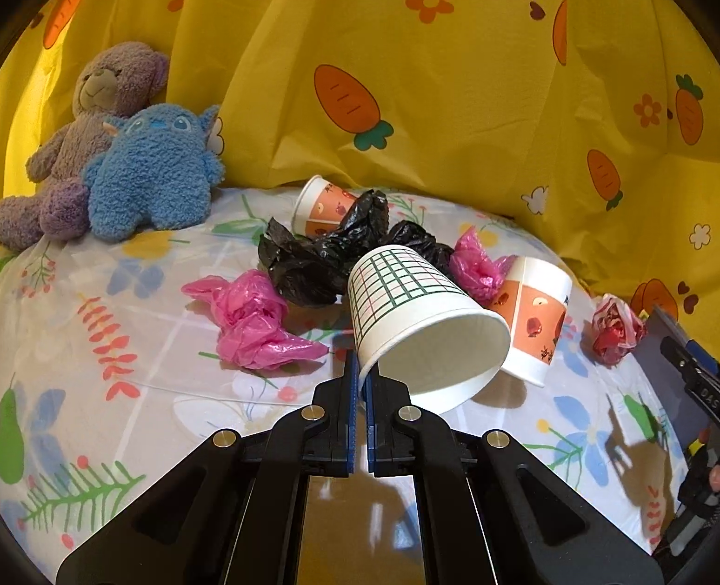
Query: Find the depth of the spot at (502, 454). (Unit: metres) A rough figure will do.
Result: Close to 0.06 m.
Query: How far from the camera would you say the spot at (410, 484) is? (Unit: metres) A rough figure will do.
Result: Around 0.13 m.
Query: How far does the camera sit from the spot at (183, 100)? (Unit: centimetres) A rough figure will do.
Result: It's about 29 cm away.
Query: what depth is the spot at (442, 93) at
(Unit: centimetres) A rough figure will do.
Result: It's roughly 33 cm from the lens.
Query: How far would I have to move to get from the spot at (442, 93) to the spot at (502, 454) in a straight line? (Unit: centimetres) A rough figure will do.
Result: 44 cm
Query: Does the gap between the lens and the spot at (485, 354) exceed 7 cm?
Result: yes
